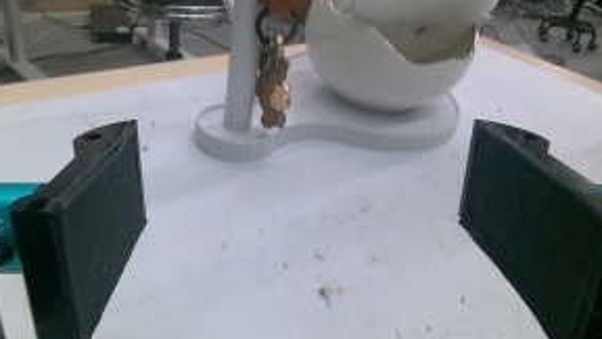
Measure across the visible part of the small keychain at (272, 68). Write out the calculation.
Real span ≈ 6.3 cm
Opposite edges: (272, 34), (272, 126)
Span in pixels = 126 - 34 = 92 px
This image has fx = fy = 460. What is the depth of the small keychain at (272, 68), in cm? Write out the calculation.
Depth = focal length * real span / span in pixels = 460 * 6.3 / 92 = 31.5 cm
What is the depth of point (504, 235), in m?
0.091
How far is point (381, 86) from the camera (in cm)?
33.7
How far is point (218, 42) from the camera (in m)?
2.054
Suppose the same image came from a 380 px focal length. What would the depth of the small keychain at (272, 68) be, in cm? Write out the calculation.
Depth = focal length * real span / span in pixels = 380 * 6.3 / 92 = 26.0 cm
